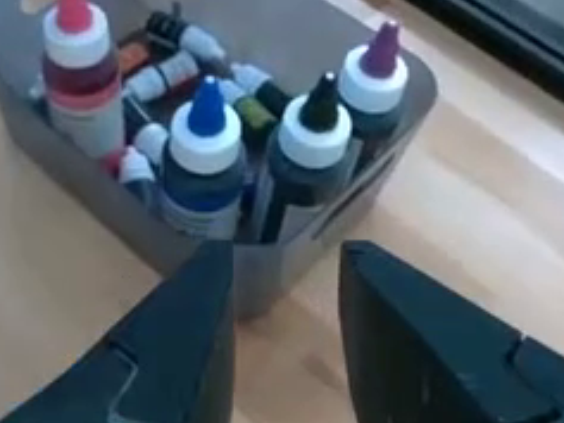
Scanning the photo from top to bottom, do you reach the blue-tipped bottle at <198, 186> after the white cap at <367, 93>?
Answer:
yes
Which direction, left or right as seen in the image, should the white cap at <367, 93> be nudged to get it closer to the blue-tipped bottle at <198, 186>?
Answer:
left
If the blue-tipped bottle at <198, 186> were shoved straight toward the white cap at <367, 93>, which way would it slide in the camera's view, right or left?
Answer:
right
